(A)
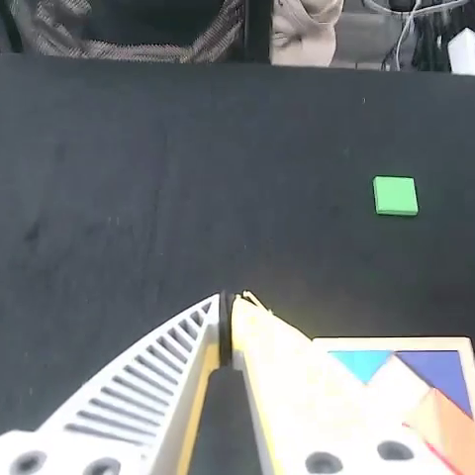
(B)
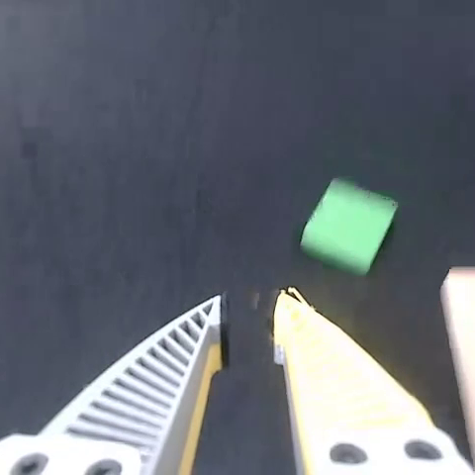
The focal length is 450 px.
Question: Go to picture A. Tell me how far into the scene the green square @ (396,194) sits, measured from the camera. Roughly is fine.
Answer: The range from the camera to the green square @ (396,194) is 415 millimetres.

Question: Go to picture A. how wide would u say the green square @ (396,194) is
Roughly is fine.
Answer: The width of the green square @ (396,194) is 38 millimetres.

